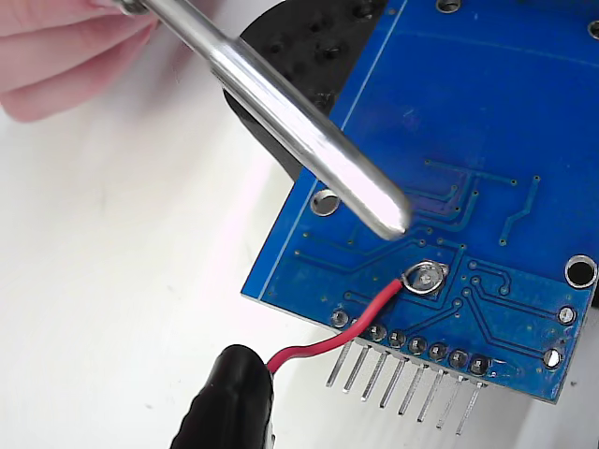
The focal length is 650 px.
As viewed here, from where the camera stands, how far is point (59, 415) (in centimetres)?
27.0

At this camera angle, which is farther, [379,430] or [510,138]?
[379,430]

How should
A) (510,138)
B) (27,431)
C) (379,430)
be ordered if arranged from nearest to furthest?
(510,138) → (379,430) → (27,431)

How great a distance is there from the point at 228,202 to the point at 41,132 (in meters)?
0.157

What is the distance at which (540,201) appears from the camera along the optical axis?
0.152 m

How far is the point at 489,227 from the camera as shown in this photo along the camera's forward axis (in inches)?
6.04

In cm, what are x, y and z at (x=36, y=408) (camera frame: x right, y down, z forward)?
(-13.7, 8.9, 27.6)

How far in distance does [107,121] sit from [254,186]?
11.3 cm

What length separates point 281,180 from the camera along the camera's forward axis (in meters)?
0.283

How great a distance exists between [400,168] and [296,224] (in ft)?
0.102

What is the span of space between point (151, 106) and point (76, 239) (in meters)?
0.083

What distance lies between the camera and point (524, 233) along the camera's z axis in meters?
0.150

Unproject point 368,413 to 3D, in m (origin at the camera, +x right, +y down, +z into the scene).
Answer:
(0.018, 0.067, 0.223)

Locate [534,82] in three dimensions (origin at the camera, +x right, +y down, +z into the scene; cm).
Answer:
(6.1, -4.0, 16.6)

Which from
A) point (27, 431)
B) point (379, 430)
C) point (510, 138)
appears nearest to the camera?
point (510, 138)

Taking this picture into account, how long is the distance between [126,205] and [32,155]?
9.7 cm

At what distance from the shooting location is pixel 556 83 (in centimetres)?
16.4

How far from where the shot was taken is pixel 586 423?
0.192m

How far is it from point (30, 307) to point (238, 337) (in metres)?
0.127

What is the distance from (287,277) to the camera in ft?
0.548

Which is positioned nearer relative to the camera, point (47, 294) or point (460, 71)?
point (460, 71)

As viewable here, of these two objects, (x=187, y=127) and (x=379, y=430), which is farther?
(x=187, y=127)

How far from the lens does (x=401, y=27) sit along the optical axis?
19.1 cm
